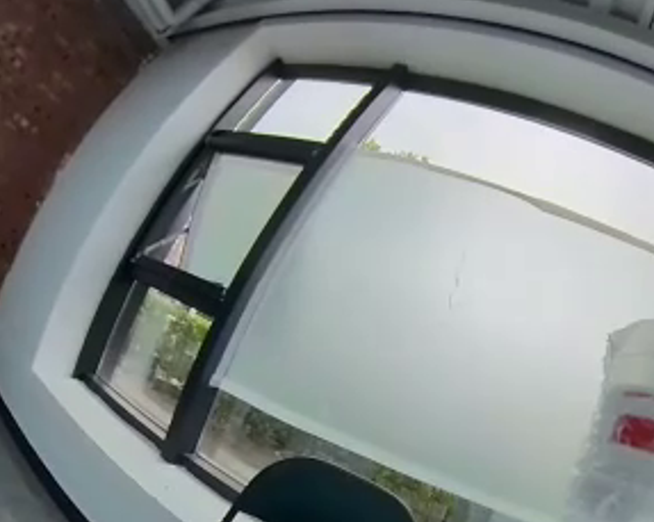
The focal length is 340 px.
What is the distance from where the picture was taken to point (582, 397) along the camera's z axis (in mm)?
848

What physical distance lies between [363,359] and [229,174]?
1372 mm

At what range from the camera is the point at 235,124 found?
2.29m

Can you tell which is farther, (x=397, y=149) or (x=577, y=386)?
(x=397, y=149)

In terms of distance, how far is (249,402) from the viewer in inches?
53.99

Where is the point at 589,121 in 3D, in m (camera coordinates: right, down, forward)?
(1.110, -0.761, 1.358)

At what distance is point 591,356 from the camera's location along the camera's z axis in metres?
0.90

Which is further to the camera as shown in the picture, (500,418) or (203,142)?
(203,142)

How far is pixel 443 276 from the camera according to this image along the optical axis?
127.6cm

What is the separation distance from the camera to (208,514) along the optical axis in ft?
3.28

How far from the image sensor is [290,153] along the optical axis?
1.85 meters

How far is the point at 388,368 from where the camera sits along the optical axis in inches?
47.01

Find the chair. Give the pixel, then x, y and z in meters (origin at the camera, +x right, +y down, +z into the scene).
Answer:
[317, 516], at (-0.066, 0.538, 0.651)

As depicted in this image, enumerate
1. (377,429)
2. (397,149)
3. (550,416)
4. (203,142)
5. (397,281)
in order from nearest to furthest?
(550,416)
(377,429)
(397,281)
(397,149)
(203,142)

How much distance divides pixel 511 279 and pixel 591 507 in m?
0.94

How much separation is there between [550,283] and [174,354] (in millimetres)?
1746

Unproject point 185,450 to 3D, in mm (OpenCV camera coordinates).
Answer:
(-634, 704, 1358)

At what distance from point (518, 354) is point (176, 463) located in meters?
1.40
